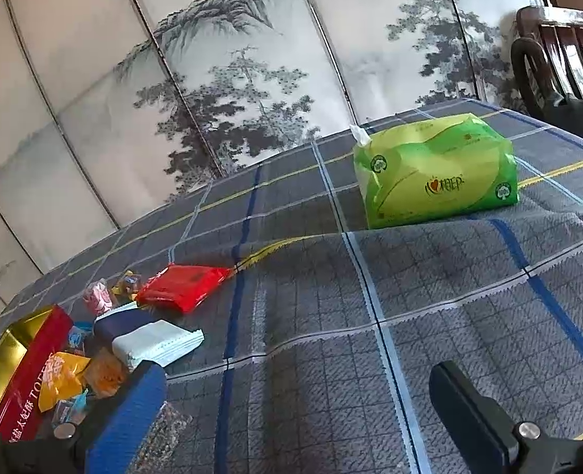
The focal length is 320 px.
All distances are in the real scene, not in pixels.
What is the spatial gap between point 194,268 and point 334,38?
94.4 centimetres

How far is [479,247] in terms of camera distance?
18.3 centimetres

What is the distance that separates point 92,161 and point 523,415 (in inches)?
51.00

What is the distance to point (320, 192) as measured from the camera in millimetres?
373

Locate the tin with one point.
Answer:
(27, 376)

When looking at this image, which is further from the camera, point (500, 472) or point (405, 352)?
point (405, 352)

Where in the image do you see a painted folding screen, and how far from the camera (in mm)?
(251,62), 907 mm

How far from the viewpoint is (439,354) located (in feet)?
0.478

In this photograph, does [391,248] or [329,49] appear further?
[329,49]

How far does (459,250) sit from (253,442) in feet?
0.560

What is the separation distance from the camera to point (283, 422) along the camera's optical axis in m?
0.147

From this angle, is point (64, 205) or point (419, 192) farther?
point (64, 205)

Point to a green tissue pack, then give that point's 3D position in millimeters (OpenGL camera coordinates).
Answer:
(437, 167), at (112, 56, -224)

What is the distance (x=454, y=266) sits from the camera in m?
0.185

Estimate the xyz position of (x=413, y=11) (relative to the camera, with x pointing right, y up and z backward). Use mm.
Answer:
(408, 783, -838)

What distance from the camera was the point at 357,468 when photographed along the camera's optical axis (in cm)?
11.2

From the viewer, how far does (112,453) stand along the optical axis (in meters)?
0.060

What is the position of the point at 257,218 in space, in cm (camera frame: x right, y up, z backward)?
(-4.0, 2.2, -37.5)

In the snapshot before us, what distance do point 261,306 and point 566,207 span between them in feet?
0.864

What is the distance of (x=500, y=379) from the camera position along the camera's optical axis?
0.386 feet
